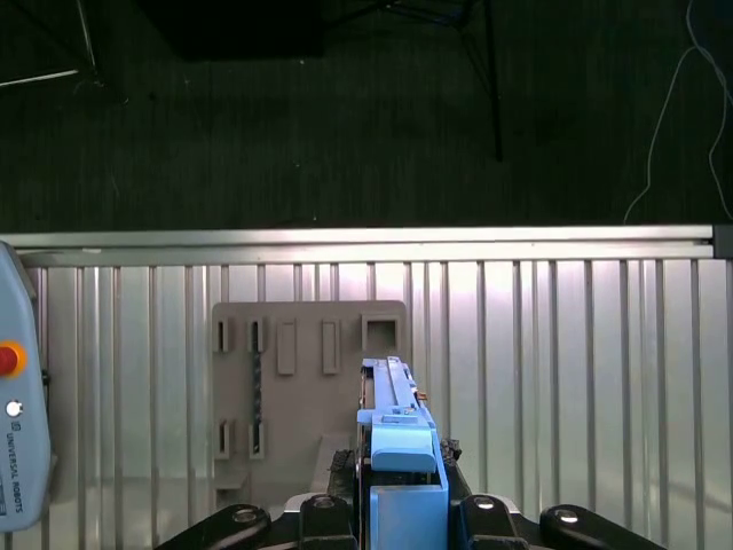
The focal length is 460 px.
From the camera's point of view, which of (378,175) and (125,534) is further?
(378,175)

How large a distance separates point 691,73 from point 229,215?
4.659 ft

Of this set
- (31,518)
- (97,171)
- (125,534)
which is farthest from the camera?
(97,171)

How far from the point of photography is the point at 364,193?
4.269ft

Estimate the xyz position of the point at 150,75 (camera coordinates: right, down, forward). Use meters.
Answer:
(-0.622, -0.600, 1.306)

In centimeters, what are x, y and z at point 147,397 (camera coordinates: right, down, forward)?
(-23.5, 12.5, 48.7)

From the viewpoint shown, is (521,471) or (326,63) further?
(326,63)

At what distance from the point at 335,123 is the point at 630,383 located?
106.0 cm

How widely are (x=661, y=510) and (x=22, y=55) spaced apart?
1768mm

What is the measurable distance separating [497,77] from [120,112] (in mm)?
1096

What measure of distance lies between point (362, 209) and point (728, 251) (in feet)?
3.026

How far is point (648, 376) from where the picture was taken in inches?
19.46

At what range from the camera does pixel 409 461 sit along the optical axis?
121mm

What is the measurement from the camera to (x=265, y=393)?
47.8cm

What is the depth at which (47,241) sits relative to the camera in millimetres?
488

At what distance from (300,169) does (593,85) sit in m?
0.890

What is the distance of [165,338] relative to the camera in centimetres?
48.8

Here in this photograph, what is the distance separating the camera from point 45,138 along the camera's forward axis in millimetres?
1297

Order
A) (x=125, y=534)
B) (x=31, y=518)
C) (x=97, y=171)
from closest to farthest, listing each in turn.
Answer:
(x=31, y=518) → (x=125, y=534) → (x=97, y=171)

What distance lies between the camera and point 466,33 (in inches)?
51.56

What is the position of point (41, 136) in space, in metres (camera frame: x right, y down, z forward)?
(-0.934, -0.418, 1.297)

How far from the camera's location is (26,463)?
446mm

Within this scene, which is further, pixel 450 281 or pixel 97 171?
pixel 97 171
